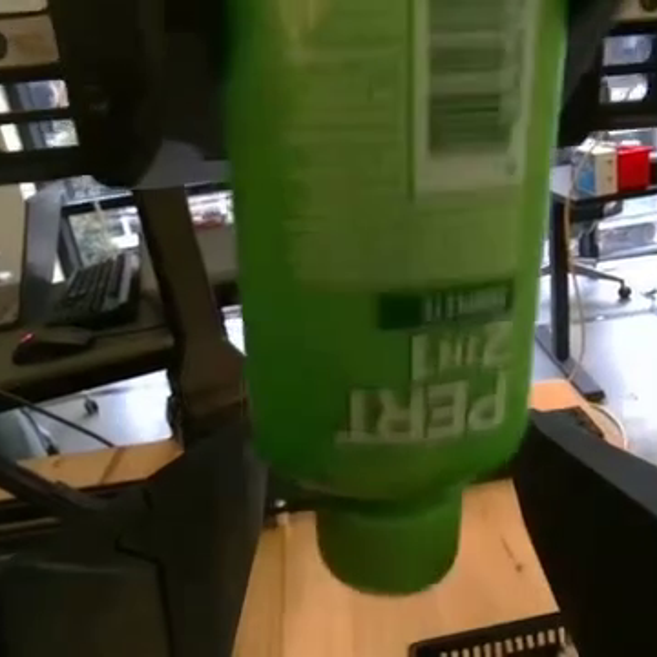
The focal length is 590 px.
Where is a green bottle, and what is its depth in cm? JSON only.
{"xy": [396, 92], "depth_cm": 5.9}
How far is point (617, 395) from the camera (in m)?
2.31
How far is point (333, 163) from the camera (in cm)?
6.3
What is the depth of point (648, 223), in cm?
351.3
